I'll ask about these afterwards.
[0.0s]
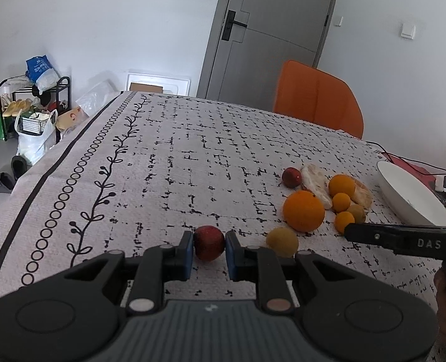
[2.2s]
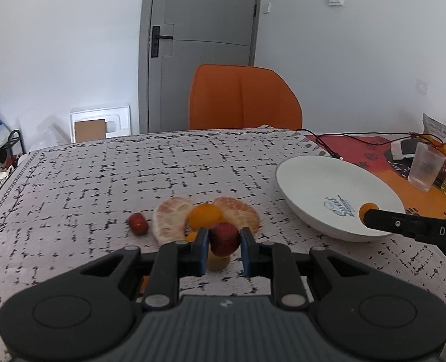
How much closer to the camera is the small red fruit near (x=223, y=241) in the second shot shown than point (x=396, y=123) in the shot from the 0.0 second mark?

31.7 in

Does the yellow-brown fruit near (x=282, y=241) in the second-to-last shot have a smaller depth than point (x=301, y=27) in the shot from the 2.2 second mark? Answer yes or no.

yes

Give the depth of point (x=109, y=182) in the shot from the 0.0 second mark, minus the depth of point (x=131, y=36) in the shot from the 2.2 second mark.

-42.5 in

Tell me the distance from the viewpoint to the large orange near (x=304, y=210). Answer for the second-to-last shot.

about 8.2 in

